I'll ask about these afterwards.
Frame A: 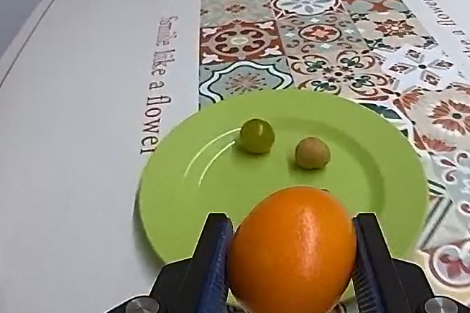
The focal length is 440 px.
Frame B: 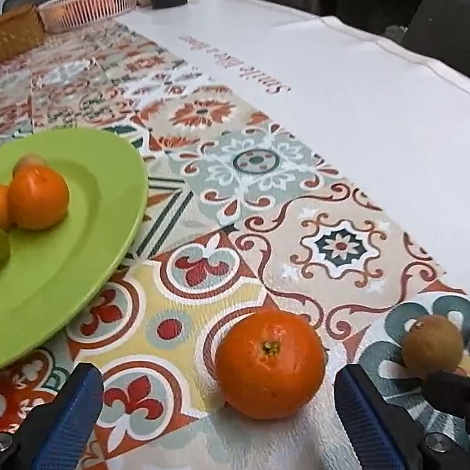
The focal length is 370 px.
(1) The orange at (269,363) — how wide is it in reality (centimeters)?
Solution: 4.2cm
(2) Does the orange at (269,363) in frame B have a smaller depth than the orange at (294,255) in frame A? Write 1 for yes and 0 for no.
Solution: 0
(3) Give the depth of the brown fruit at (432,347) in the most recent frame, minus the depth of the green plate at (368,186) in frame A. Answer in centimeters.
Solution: -21.4cm
